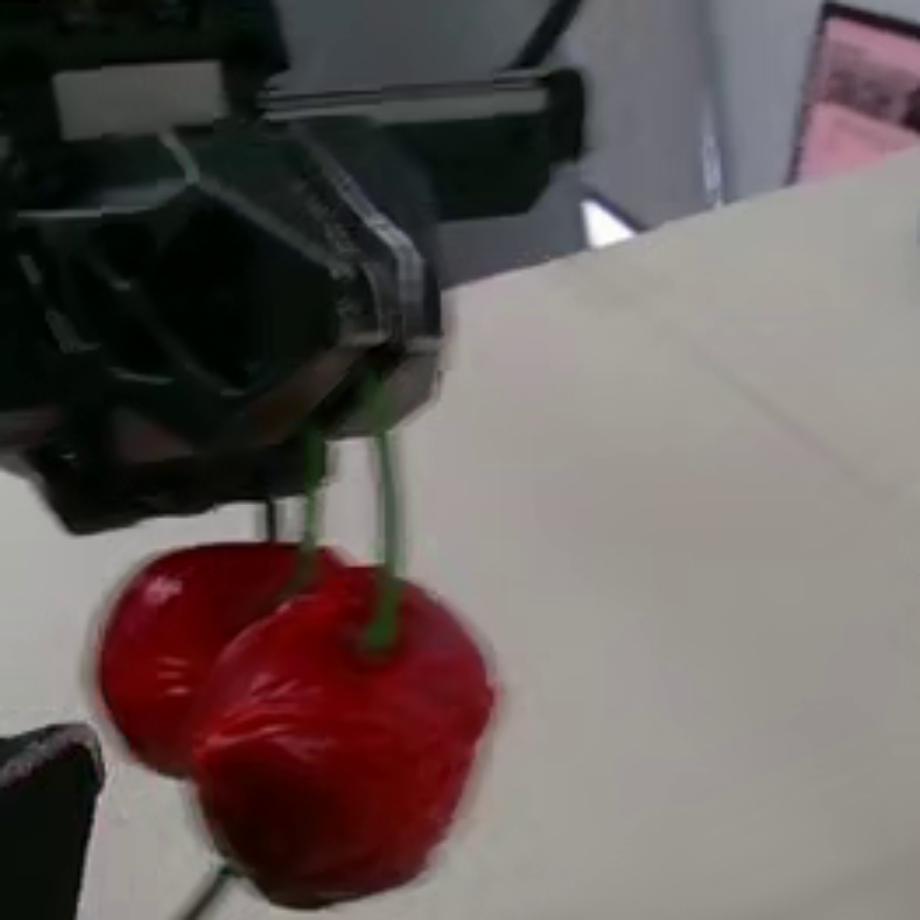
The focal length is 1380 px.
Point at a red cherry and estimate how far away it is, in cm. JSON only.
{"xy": [334, 753], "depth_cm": 10.9}
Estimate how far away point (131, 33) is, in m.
0.168
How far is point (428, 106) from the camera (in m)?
0.172
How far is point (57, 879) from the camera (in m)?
0.092
